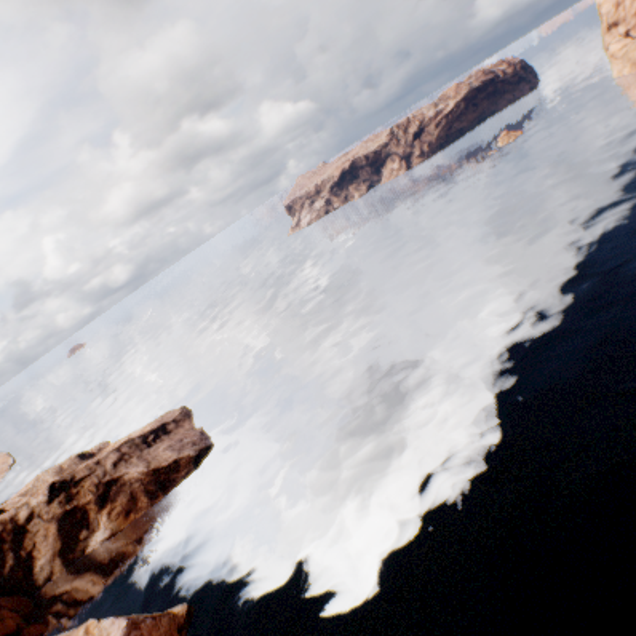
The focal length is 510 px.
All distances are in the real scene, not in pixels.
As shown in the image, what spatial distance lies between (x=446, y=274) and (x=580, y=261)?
71.3ft

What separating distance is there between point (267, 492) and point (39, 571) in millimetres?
36014

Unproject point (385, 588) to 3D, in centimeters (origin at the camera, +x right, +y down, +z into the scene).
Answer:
(471, 1925, 3667)

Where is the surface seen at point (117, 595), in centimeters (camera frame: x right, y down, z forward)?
(-2179, 3010, 5397)

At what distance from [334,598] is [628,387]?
90.1 feet

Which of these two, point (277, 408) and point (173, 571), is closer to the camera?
point (173, 571)

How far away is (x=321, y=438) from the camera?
58.7 meters

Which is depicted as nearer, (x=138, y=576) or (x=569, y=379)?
(x=569, y=379)

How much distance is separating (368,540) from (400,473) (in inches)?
279

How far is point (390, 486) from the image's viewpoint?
45613 millimetres

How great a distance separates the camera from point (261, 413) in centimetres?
7380

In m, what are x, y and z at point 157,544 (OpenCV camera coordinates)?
(-18.84, 26.48, 58.50)

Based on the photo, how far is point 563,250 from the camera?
2595 inches

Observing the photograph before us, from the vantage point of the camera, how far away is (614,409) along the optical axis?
39730 millimetres

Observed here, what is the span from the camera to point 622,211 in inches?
2602

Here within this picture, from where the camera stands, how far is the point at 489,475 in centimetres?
4062

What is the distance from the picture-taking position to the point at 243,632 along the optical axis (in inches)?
1582

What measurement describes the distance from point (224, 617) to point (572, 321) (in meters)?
42.1

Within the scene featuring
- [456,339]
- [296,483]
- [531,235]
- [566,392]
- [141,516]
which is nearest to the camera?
[566,392]

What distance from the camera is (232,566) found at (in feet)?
157

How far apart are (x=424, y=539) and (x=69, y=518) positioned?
5060 cm

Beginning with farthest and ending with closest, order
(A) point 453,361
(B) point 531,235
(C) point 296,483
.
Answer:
(B) point 531,235 → (A) point 453,361 → (C) point 296,483

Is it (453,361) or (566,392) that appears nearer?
(566,392)
